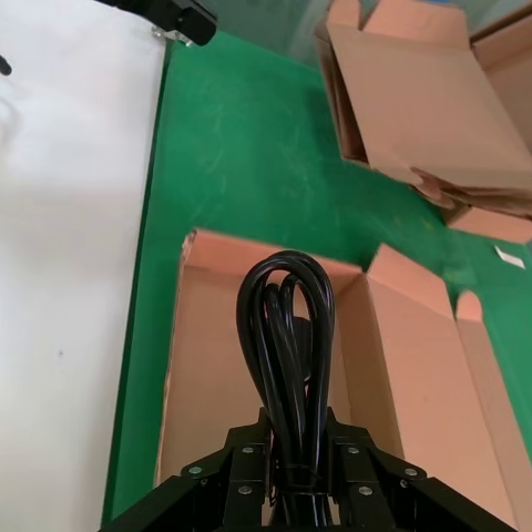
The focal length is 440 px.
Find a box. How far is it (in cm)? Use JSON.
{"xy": [472, 126], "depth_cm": 51.8}
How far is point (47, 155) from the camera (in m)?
0.431
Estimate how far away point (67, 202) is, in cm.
41.2
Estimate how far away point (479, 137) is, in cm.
51.0
